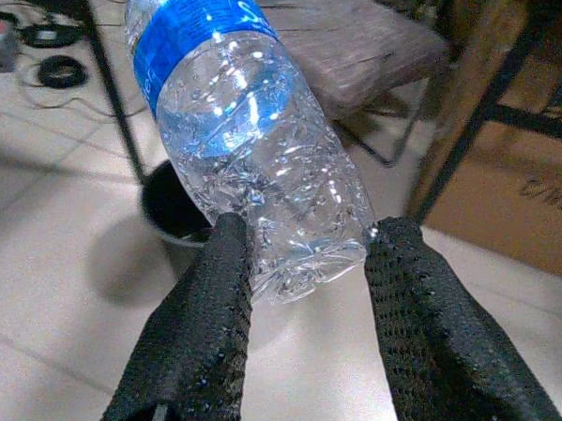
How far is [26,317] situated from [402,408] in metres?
0.951

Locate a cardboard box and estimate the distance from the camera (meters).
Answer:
(538, 197), 0.820 meters

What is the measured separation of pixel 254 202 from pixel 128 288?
85.5cm

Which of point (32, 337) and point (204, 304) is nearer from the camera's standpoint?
point (204, 304)

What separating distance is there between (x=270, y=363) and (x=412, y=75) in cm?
69.8

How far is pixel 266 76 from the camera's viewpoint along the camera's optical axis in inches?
4.60

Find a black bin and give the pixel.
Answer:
[173, 207]

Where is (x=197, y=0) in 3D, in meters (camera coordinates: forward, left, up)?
(0.122, 0.027, 0.068)

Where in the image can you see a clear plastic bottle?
(251, 140)

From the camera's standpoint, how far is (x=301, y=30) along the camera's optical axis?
0.831 meters

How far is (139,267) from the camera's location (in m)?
0.901

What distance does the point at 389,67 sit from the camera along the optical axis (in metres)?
0.788

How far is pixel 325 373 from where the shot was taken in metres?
0.788

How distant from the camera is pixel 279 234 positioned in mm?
106

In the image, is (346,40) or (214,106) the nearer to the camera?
(214,106)

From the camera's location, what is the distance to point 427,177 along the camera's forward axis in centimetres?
93.3

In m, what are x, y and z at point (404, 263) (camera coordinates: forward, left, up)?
(0.077, -0.025, -0.011)

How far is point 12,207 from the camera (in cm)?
97.7

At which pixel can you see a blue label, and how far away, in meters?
(196, 33), 0.117 meters

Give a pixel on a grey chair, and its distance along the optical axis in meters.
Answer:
(360, 47), 0.804 meters

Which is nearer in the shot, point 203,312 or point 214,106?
point 203,312

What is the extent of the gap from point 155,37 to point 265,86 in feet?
0.133
